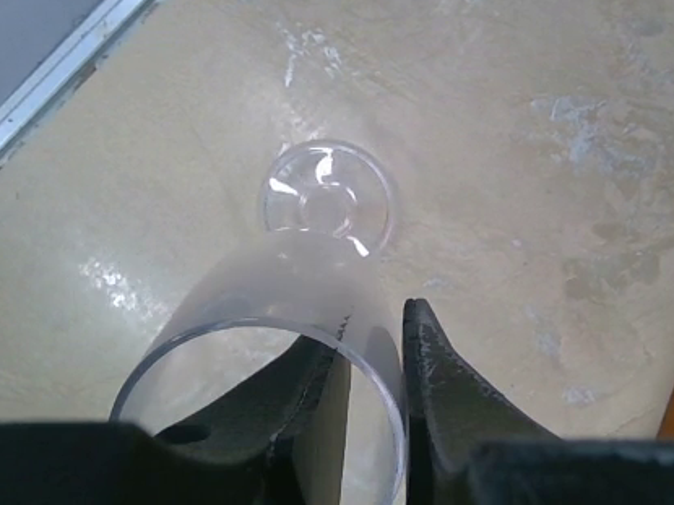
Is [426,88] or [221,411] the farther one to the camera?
[426,88]

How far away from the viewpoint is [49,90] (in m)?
0.374

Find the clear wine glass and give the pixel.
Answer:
(294, 299)

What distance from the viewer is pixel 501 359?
360 millimetres

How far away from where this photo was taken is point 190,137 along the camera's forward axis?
1.172 ft

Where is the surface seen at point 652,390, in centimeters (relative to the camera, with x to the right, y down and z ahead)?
(18.5, 8.1, 35.7)

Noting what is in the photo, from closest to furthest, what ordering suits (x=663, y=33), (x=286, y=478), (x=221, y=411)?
(x=286, y=478) → (x=221, y=411) → (x=663, y=33)

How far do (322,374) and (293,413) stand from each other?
15 mm

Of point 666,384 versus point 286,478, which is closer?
point 286,478

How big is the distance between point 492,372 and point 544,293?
5.5 centimetres

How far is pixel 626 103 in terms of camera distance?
340 mm

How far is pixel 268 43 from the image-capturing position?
34.9 cm

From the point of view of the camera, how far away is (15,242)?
36.9cm

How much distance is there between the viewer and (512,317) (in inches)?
14.06

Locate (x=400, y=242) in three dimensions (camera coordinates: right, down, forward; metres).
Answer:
(0.036, -0.006, 0.356)

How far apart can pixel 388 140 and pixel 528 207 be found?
0.289 ft

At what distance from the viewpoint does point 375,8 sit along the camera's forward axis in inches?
13.51

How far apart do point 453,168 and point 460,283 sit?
0.215 feet
